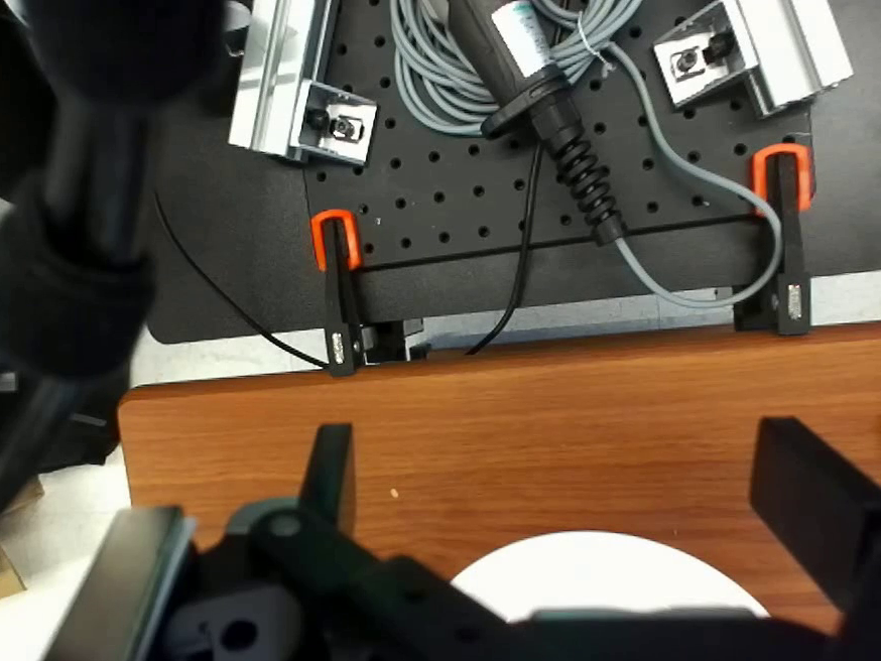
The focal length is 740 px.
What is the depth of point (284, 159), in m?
0.509
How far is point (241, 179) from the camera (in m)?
0.520
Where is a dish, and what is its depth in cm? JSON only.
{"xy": [607, 574], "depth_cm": 39.8}
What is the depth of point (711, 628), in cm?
9.4
